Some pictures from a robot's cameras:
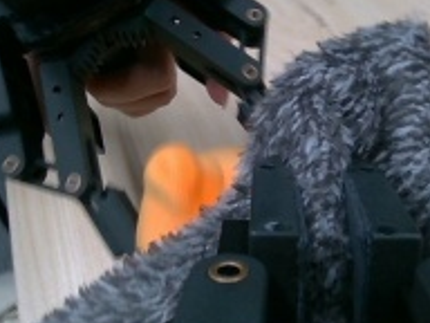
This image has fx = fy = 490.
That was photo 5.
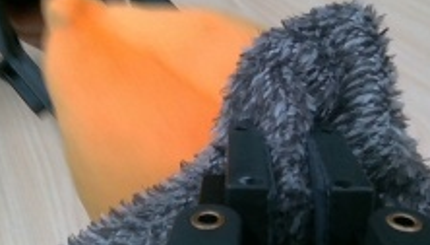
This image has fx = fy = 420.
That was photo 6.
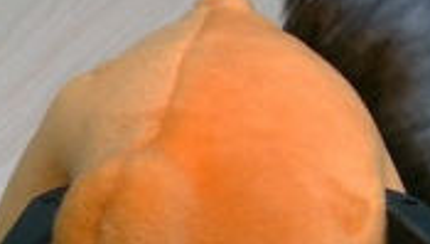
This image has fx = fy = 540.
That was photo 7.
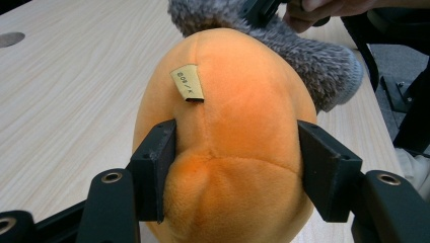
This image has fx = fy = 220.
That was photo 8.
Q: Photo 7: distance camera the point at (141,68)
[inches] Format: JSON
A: {"answer_in": 3.7}
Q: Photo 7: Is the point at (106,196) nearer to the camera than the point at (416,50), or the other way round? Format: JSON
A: {"answer": "point at (106,196)"}
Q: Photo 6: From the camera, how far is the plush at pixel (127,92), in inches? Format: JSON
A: {"answer_in": 5.9}
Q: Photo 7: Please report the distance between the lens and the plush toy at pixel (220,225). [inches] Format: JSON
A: {"answer_in": 3.0}
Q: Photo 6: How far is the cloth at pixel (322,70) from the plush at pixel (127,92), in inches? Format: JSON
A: {"answer_in": 3.0}
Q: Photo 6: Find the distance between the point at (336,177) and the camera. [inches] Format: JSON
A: {"answer_in": 2.8}
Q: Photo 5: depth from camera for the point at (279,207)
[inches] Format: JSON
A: {"answer_in": 3.1}
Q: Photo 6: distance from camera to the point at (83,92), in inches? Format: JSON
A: {"answer_in": 5.9}
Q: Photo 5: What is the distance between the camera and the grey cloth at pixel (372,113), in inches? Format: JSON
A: {"answer_in": 3.7}
